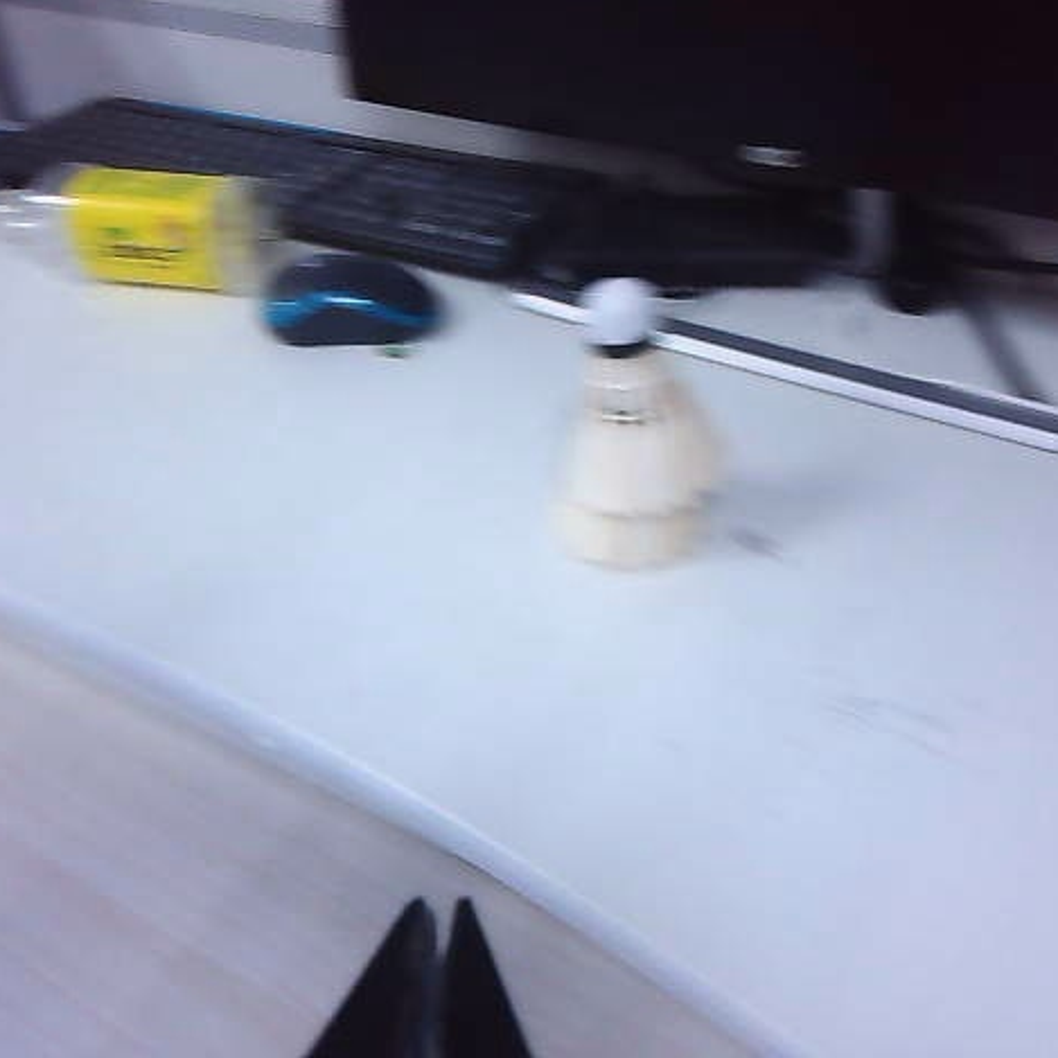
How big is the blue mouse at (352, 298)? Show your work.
True size ≈ 8.8 cm
Opposite edges: (267, 298), (434, 298)
Apparent size = 434 − 267 = 167 px
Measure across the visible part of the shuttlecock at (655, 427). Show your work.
True size ≈ 5.1 cm
Opposite edges: (578, 417), (710, 434)
Apparent size = √((710 − 578)² + (434 − 417)²) = 133 px
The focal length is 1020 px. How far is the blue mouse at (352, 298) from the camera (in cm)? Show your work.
Distance = focal length × true size ÷ apparent size = 1020 × 8.8 ÷ 167 = 53.7 cm
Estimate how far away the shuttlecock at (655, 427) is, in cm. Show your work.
Distance = focal length × true size ÷ apparent size = 1020 × 5.1 ÷ 133 = 39.1 cm
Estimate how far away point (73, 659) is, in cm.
41.7
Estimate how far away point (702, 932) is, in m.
0.29
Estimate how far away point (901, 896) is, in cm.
30.1
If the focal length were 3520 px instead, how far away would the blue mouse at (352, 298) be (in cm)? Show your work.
Distance = focal length × true size ÷ apparent size = 3520 × 8.8 ÷ 167 = 185.5 cm
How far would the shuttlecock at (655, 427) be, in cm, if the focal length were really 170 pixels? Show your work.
Distance = focal length × true size ÷ apparent size = 170 × 5.1 ÷ 133 = 6.5 cm
